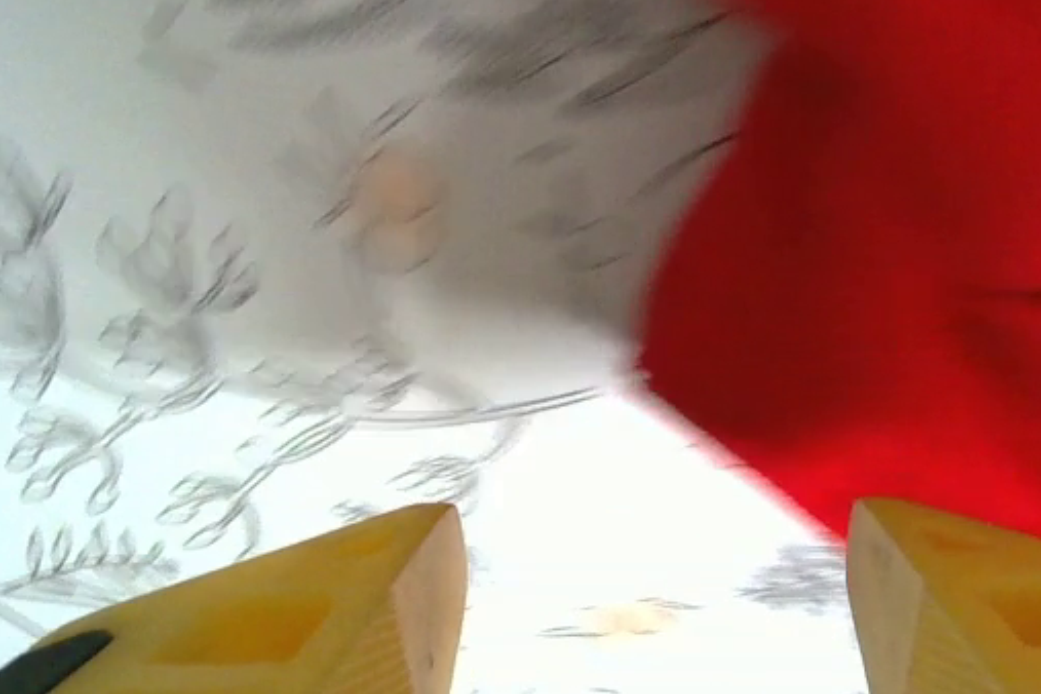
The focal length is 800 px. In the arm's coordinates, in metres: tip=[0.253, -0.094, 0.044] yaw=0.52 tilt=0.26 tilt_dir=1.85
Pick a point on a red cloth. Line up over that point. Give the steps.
Red cloth: at (974, 278)
Spot straight below the gripper: (642, 429)
Offset right in the image ≈ 0.050 m
Offset up in the image ≈ 0.022 m
Image right, in the arm's axes = (cos(yaw), sin(yaw)) = (cos(0.52), sin(0.52)) = (0.868, 0.497)
Image up, in the arm's axes = (-sin(yaw), cos(yaw)) = (-0.497, 0.868)
Move = offset right × image right + offset up × image up = 0.050 × (0.868, 0.497) + 0.022 × (-0.497, 0.868) = (0.032, 0.044) m
New position = tip + move = (0.253, -0.094) + (0.032, 0.044) = (0.285, -0.050) m
Distance to move = √(0.032² + 0.044²) = 0.054 m
Lined up before the move (within 0.02 m)? 0.054 ≥ 0.02, so no
